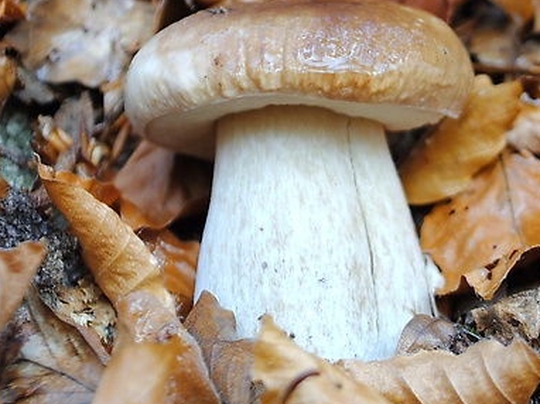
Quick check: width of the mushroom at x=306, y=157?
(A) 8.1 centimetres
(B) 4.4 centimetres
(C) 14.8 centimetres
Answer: A
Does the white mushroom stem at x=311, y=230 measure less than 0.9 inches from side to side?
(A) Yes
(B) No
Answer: B
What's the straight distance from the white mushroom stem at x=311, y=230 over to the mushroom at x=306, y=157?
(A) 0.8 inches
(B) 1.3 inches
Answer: A
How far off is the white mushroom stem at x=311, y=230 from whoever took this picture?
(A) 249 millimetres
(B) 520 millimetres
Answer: A
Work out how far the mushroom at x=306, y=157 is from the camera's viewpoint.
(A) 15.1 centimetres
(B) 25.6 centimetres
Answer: B
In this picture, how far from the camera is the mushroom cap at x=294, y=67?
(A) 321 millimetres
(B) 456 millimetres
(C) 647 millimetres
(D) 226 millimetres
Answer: D
